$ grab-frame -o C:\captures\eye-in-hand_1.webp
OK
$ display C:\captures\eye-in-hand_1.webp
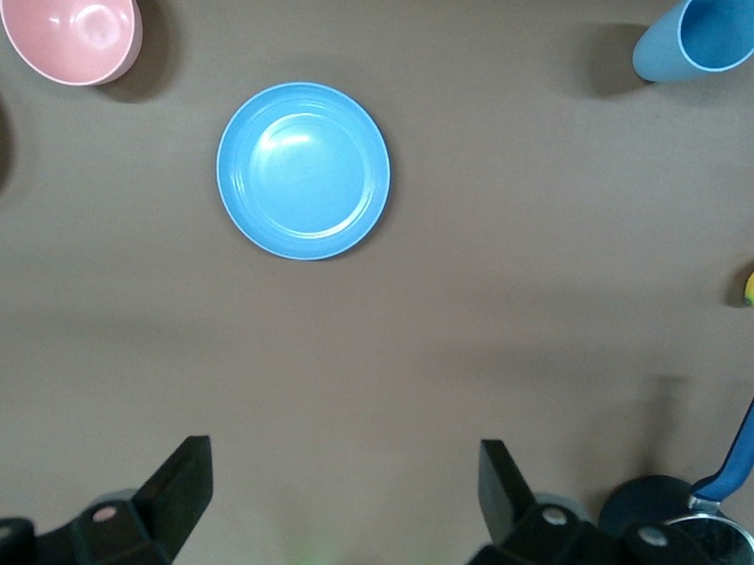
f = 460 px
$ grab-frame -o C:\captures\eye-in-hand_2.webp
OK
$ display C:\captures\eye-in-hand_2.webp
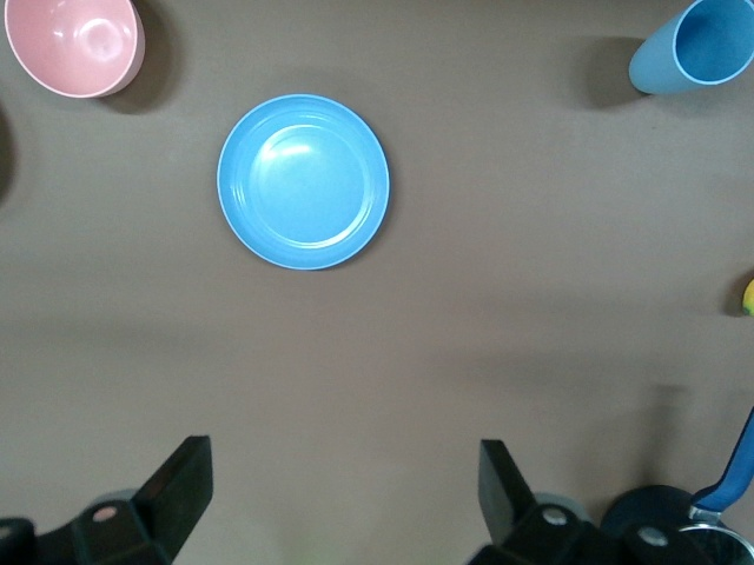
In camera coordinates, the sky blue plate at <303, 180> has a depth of fifty-four centimetres.
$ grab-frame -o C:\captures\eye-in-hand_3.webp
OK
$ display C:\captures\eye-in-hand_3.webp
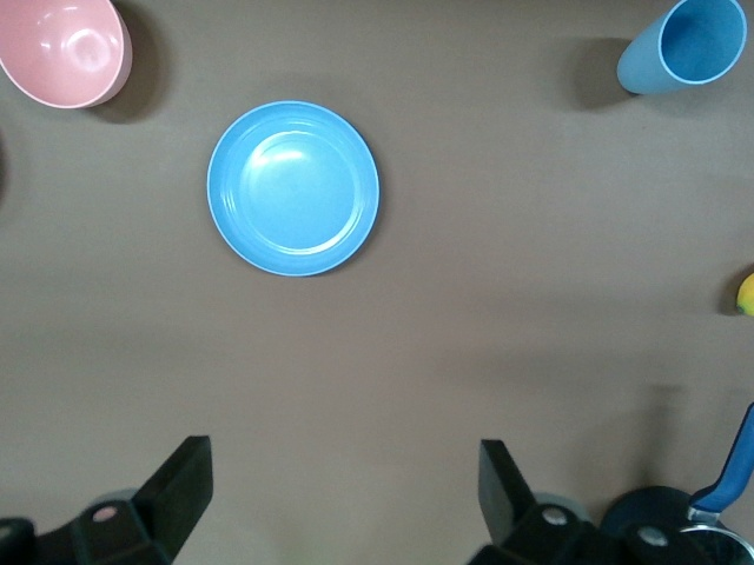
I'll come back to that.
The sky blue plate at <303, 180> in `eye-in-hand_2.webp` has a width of twenty centimetres.
